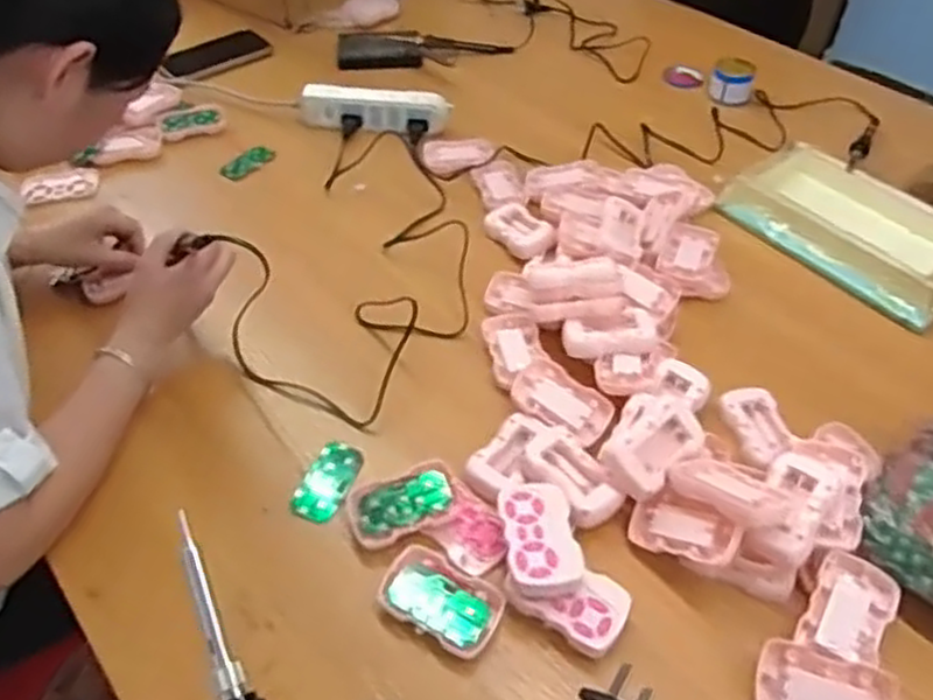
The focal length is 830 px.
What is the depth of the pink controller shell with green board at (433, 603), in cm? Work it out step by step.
Edge pixels: (388, 568), (493, 634)
Physical span ≈ 9.3 cm
Span in pixels = √((493 − 388)² + (634 − 568)²) = 124 px
Distance = focal length × physical span / span in pixels = 830 × 9.3 / 124 = 62.3 cm
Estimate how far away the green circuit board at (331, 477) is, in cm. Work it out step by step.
Edge pixels: (348, 444), (304, 520)
Physical span ≈ 7.6 cm
Span in pixels = √((348 − 304)² + (520 − 444)²) = 88 px
Distance = focal length × physical span / span in pixels = 830 × 7.6 / 88 = 71.7 cm
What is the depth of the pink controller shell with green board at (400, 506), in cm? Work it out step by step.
Edge pixels: (348, 527), (453, 487)
Physical span ≈ 9.3 cm
Span in pixels = √((453 − 348)² + (527 − 487)²) = 112 px
Distance = focal length × physical span / span in pixels = 830 × 9.3 / 112 = 68.9 cm
